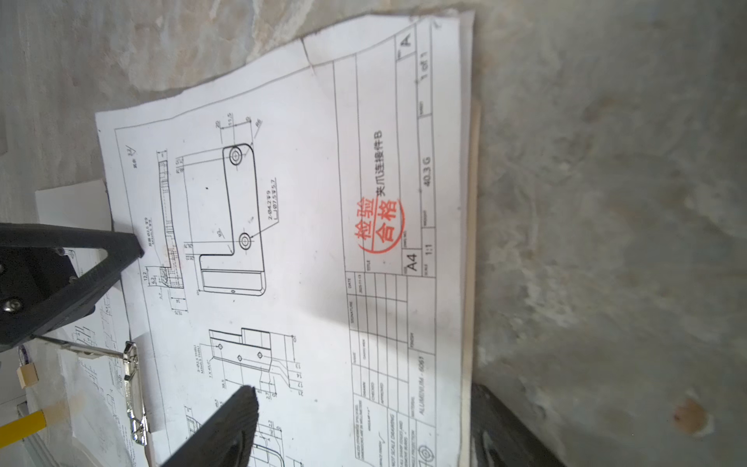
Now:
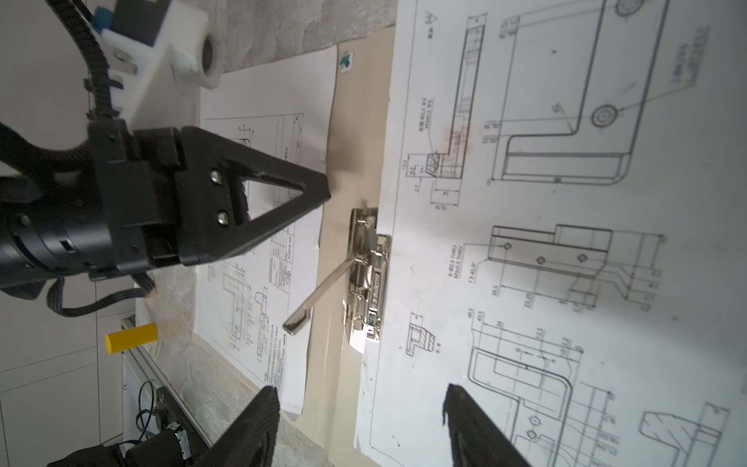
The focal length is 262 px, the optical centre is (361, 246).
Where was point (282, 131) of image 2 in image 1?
hidden
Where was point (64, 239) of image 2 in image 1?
out of view
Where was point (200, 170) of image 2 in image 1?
moved
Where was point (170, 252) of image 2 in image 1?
moved
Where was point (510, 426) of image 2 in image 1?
out of view
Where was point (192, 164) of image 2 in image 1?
moved
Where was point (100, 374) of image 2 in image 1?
out of view
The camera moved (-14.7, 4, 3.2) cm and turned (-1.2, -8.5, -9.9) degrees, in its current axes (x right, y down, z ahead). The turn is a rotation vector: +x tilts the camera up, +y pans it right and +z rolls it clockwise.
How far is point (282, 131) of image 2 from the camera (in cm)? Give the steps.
Same point in image 1: hidden, so can't triangulate
Estimated depth ≈ 23.5 cm
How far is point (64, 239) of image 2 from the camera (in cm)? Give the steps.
Same point in image 1: out of view, so can't triangulate
Estimated depth ≈ 13.6 cm
